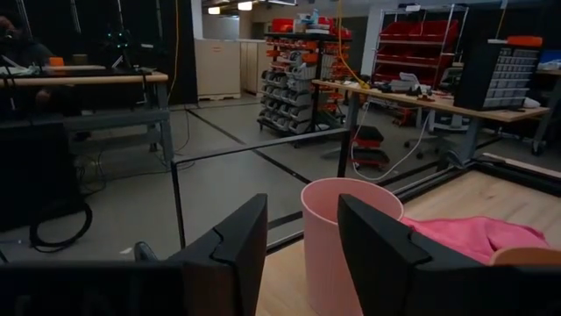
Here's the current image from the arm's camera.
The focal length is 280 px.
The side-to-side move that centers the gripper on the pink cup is 0.03 m to the right.
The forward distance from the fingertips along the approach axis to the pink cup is 0.09 m.
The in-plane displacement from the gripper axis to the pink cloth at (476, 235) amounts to 0.29 m to the right and 0.20 m down.
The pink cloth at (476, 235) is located 0.44 m from the end effector's fingertips.
